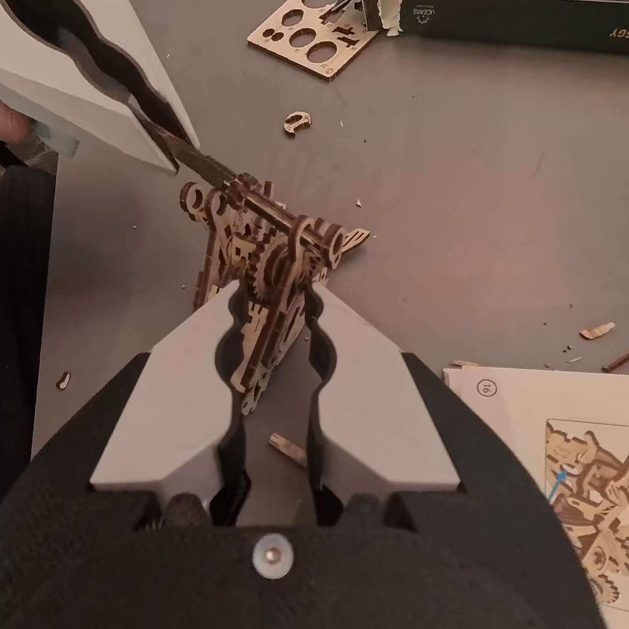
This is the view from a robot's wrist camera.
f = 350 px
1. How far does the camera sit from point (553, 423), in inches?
5.1
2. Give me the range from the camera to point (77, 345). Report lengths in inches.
7.9
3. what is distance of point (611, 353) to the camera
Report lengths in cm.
15.7
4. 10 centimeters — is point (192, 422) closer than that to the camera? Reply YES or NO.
YES.
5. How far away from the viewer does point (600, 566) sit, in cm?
12.5
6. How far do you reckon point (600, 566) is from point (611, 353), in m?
0.079
